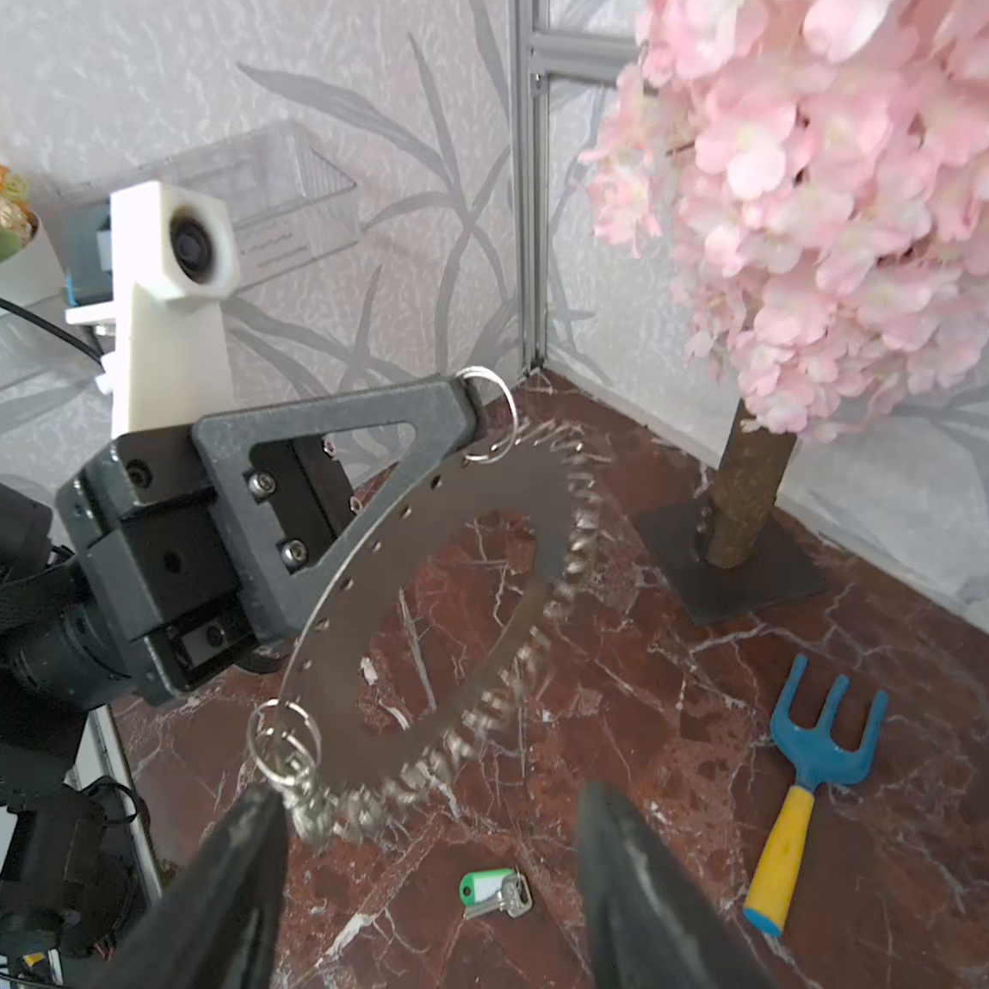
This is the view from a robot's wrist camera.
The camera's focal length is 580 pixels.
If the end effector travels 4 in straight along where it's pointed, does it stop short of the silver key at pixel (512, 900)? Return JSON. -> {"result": true}
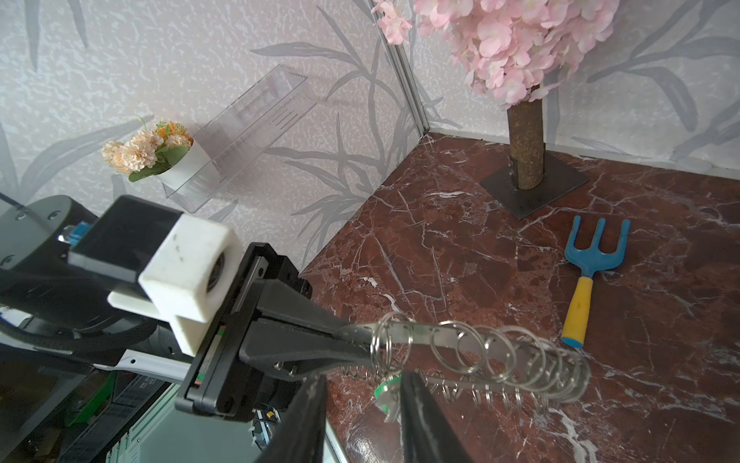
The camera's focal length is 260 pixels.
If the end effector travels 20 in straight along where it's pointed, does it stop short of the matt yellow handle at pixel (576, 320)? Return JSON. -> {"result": false}
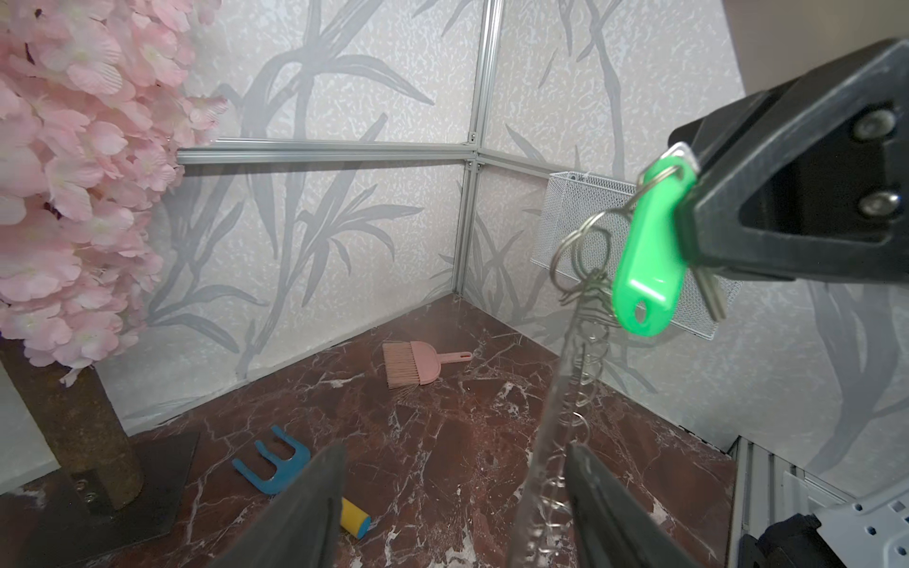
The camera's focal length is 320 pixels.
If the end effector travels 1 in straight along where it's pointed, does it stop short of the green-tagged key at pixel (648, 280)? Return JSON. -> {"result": false}
